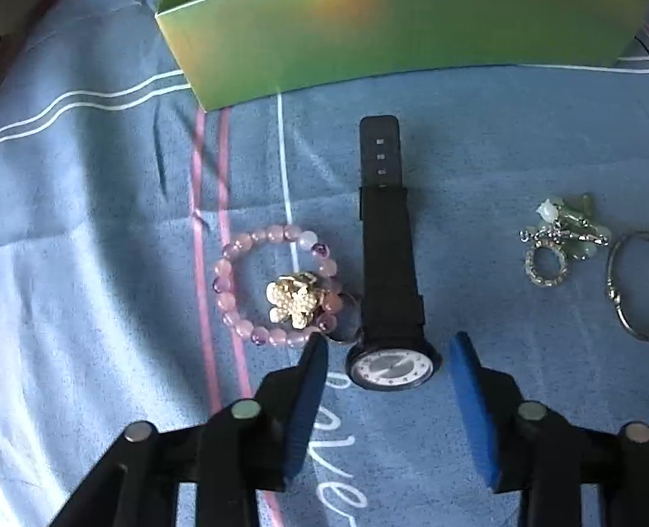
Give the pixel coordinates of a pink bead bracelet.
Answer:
(225, 285)

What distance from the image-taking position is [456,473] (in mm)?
128

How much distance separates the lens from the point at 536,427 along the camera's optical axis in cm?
6.4

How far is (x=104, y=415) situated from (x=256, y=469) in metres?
0.131

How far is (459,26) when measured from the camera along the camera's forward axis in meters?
0.146

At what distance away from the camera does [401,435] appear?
0.445 feet

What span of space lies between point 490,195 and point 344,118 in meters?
0.081

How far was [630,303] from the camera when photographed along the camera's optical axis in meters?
0.135

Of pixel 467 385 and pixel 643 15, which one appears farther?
pixel 643 15

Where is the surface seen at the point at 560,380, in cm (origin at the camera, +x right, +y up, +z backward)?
(10.1, -5.4, -13.2)

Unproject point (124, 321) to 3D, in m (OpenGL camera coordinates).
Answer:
(-0.098, -0.028, -0.159)

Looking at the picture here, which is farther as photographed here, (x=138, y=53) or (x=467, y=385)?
(x=138, y=53)

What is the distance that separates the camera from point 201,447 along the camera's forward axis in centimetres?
6.7

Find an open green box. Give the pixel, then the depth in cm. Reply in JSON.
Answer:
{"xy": [405, 11], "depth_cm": 13.6}

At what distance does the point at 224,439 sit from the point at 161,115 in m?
0.185

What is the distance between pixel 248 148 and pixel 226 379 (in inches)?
4.31

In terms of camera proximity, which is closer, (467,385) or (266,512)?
(467,385)

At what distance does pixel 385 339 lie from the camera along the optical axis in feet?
0.364

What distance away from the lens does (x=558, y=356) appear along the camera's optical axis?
0.135 m

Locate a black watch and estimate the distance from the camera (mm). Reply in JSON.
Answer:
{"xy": [391, 287], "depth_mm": 119}
